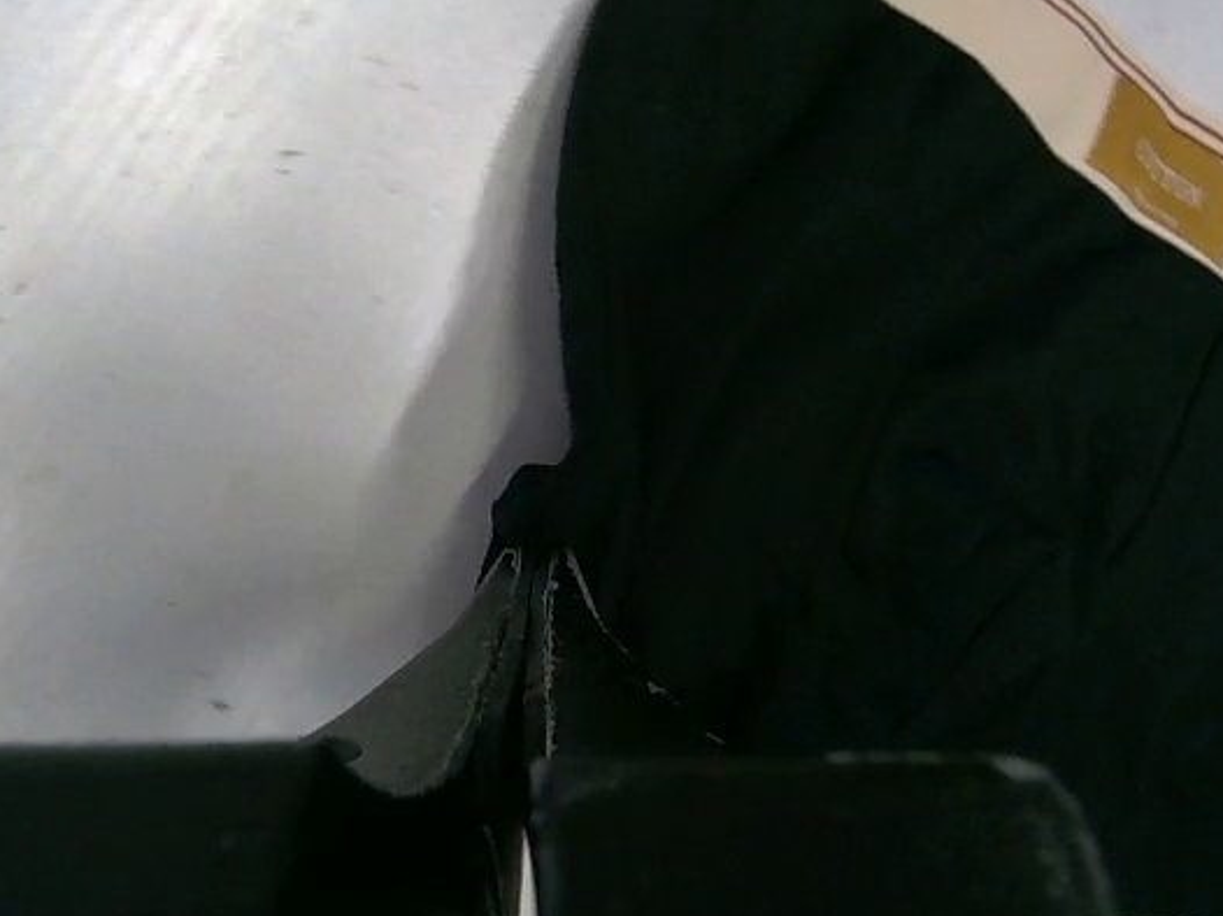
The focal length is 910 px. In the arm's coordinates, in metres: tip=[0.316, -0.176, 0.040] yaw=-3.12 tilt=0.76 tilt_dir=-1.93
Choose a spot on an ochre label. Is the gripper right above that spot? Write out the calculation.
Ochre label: pixel (1173, 180)
Going straight down, the gripper lands at: (507, 529)
Error right in the picture ≈ 0.177 m
Error up in the picture ≈ 0.072 m
Picture right, in the arm's axes = (cos(yaw), sin(yaw)) = (cos(-3.12), sin(-3.12)) = (-1.000, -0.022)
Picture up, in the arm's axes = (-sin(yaw), cos(yaw)) = (0.022, -1.000)
Move = error right * picture right + error up * picture up = 0.177 * (-1.000, -0.022) + 0.072 * (0.022, -1.000) = (-0.175, -0.076) m
New position = tip + move = (0.316, -0.176) + (-0.175, -0.076) = (0.141, -0.252) m
Distance to move = sqrt((-0.175)^2 + (-0.076)^2) = 0.191 m
Lined up (within 0.02 m)? 0.191 >= 0.02, so no
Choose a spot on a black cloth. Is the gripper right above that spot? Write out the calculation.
Black cloth: pixel (940, 463)
Going straight down, the gripper lands at: (507, 529)
Error right in the picture ≈ 0.101 m
Error up in the picture ≈ 0.005 m
Picture right, in the arm's axes = (cos(yaw), sin(yaw)) = (cos(-3.12), sin(-3.12)) = (-1.000, -0.022)
Picture up, in the arm's axes = (-sin(yaw), cos(yaw)) = (0.022, -1.000)
Move = error right * picture right + error up * picture up = 0.101 * (-1.000, -0.022) + 0.005 * (0.022, -1.000) = (-0.101, -0.007) m
New position = tip + move = (0.316, -0.176) + (-0.101, -0.007) = (0.215, -0.183) m
Distance to move = sqrt((-0.101)^2 + (-0.007)^2) = 0.101 m
Lined up (within 0.02 m)? 0.101 >= 0.02, so no
